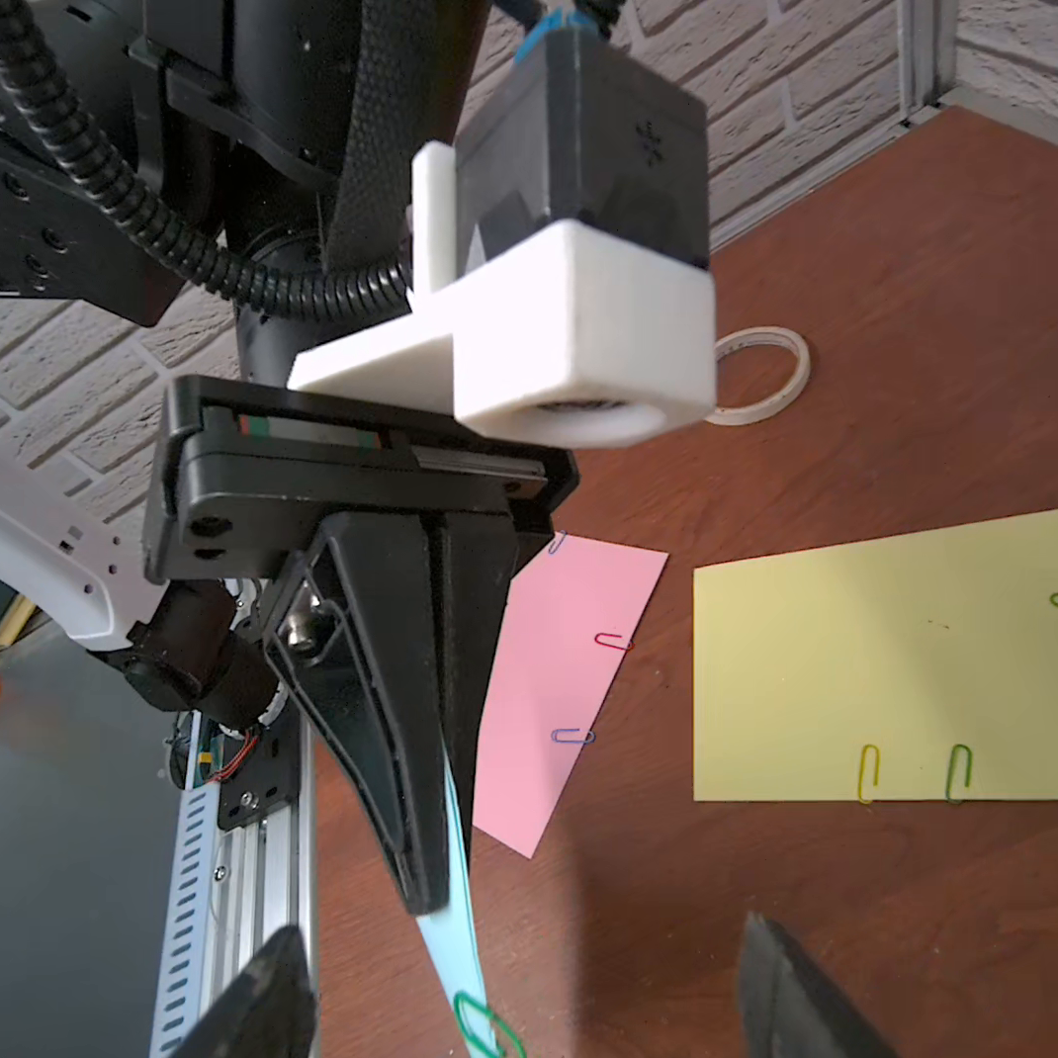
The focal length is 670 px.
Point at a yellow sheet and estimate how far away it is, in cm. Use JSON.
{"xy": [911, 664], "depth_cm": 35.8}
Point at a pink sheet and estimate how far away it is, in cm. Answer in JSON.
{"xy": [580, 590], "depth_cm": 48.4}
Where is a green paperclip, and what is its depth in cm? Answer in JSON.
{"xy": [462, 999], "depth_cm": 14.7}
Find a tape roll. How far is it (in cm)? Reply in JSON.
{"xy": [765, 335], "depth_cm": 53.1}
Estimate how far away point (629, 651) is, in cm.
44.0
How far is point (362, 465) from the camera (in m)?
0.15
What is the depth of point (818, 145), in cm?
67.6
